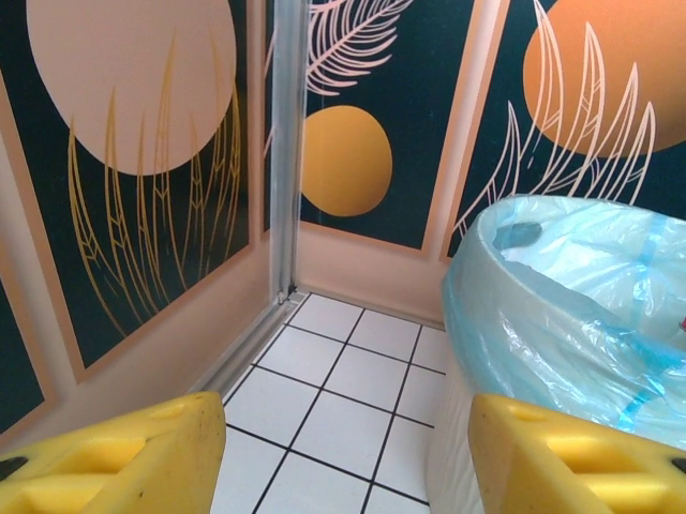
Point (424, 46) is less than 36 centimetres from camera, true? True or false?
False.
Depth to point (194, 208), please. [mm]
517 millimetres.
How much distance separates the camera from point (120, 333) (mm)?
446 millimetres.
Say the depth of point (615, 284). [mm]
416 millimetres.
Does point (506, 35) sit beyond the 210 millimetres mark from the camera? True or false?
True.
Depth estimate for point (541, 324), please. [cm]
24.3 centimetres.
